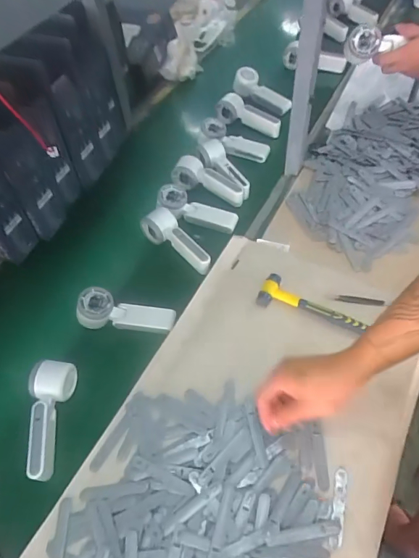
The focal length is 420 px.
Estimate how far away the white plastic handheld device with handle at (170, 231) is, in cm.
78.4
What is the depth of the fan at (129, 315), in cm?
71.4
